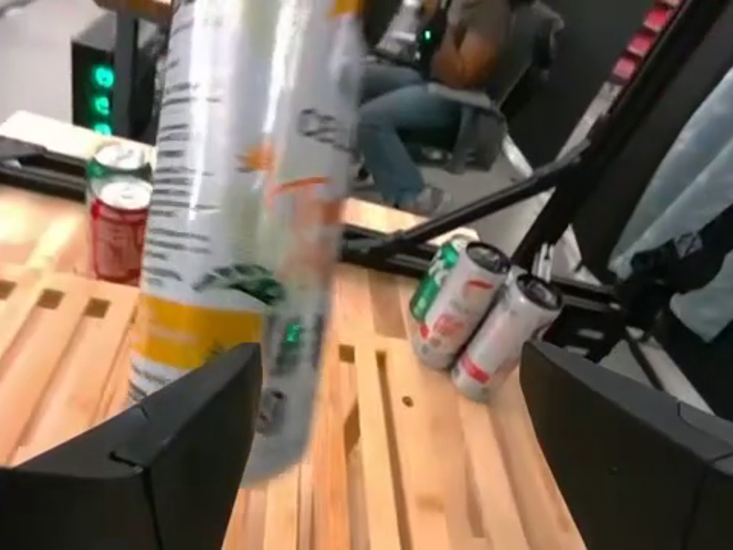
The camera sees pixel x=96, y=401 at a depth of 25.6cm.
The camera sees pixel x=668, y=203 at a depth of 243.1cm.
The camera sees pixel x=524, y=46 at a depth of 199.5cm.
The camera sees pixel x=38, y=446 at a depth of 22.9cm.
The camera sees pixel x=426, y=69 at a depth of 187.8cm.
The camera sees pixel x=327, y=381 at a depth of 32.2cm.
